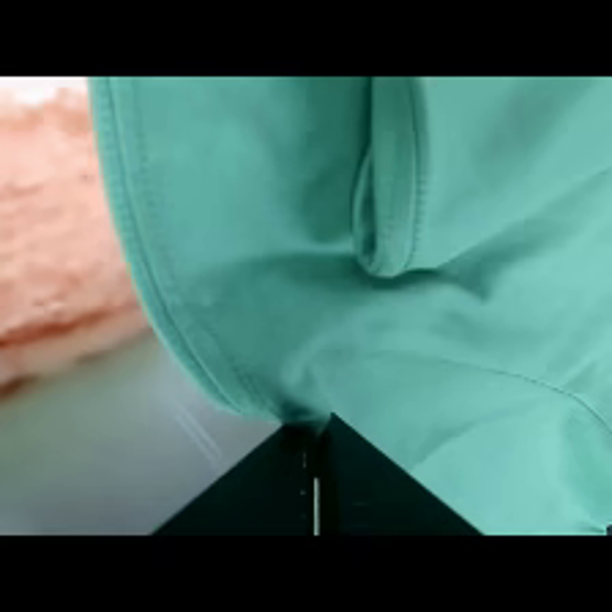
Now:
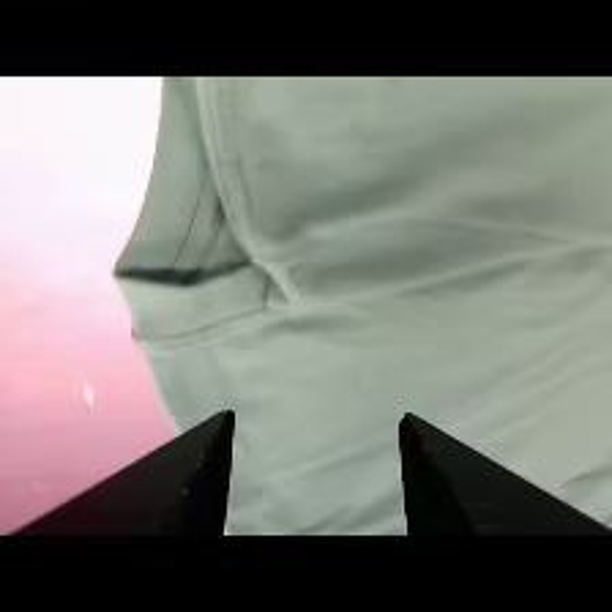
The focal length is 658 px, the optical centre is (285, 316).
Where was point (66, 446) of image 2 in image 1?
out of view
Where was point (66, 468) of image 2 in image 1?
out of view
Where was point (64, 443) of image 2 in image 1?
out of view
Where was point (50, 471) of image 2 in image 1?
out of view
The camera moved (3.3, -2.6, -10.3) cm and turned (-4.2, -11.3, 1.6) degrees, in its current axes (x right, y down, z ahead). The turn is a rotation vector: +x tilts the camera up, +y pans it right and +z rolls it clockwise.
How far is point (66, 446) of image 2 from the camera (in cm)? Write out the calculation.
In image 1: out of view, so can't triangulate
Depth ≈ 27.3 cm
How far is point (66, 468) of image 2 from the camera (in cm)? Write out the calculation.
In image 1: out of view, so can't triangulate
Depth ≈ 27.7 cm
